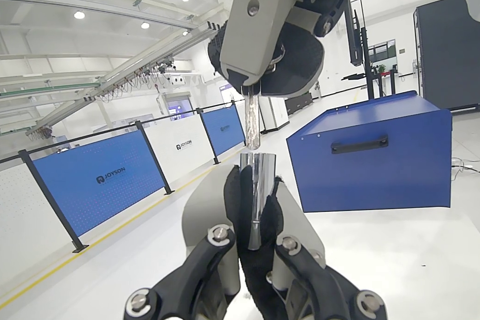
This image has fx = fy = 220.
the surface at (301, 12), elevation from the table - 366 mm.
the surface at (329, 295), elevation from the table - 265 mm.
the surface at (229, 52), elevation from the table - 353 mm.
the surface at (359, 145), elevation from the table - 171 mm.
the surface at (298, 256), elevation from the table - 269 mm.
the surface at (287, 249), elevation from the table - 271 mm.
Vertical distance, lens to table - 325 mm.
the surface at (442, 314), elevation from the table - 0 mm.
